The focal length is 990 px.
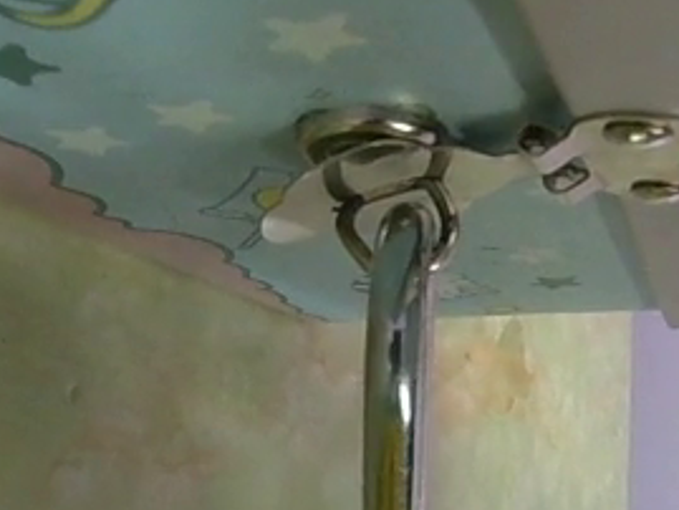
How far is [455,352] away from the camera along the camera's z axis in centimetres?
24.9

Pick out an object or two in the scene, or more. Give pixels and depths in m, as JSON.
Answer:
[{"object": "hasp", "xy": [538, 162], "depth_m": 0.091}]

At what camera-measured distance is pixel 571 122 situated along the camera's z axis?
8.4cm

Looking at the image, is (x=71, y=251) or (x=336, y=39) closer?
(x=336, y=39)

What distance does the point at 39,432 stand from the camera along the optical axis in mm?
105

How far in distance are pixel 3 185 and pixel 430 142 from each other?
0.043 m

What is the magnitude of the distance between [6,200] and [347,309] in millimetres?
61

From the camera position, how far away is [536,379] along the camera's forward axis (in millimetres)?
333

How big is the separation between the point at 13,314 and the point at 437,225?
4.5cm

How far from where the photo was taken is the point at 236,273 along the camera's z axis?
0.133 m

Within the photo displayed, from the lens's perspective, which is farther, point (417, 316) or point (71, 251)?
point (71, 251)

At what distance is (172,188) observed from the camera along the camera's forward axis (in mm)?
103

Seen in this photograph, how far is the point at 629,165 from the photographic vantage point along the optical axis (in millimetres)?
91

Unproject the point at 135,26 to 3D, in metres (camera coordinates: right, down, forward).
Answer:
(-0.014, -0.016, 0.073)

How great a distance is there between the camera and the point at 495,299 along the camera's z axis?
15.2 centimetres

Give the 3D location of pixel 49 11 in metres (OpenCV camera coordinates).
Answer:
(-0.020, -0.016, 0.071)
